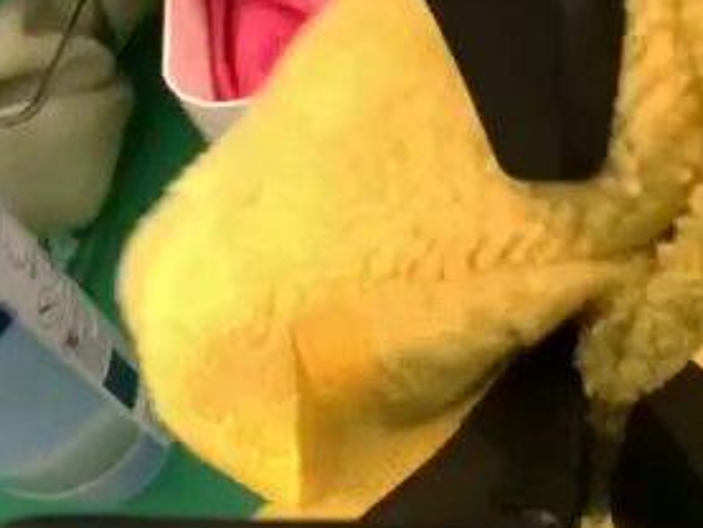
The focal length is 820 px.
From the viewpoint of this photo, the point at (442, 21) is 7.5 centimeters away.
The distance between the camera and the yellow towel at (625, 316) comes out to 8.0 centimeters.
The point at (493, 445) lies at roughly 7.0 centimeters from the camera.
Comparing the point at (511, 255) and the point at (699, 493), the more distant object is the point at (511, 255).
